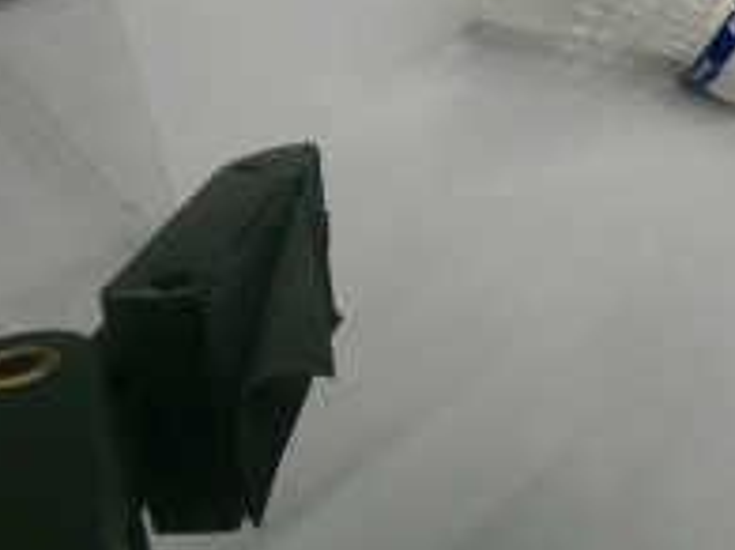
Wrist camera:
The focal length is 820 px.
Operator: closest to cam between the spot at (x=96, y=163) and the spot at (x=457, y=510)?
Robot: the spot at (x=457, y=510)
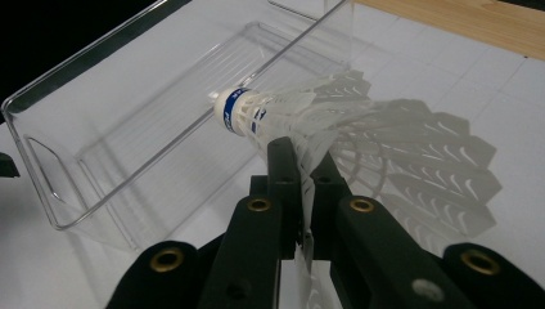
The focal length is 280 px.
Operator: closest to cam between the spot at (x=156, y=170) and the spot at (x=514, y=204)?
Robot: the spot at (x=514, y=204)
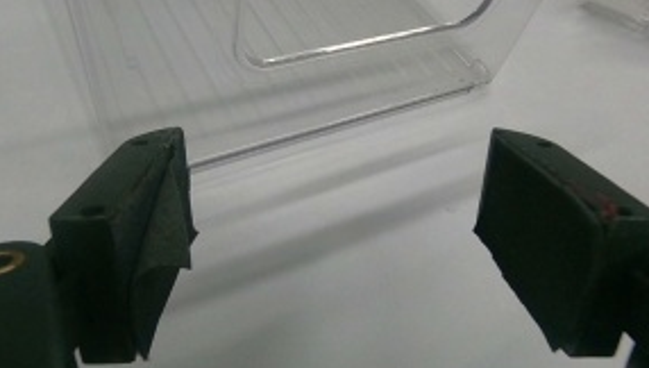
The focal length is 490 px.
Operator: closest to cam between the spot at (x=103, y=289) and the spot at (x=518, y=73)?
Robot: the spot at (x=103, y=289)
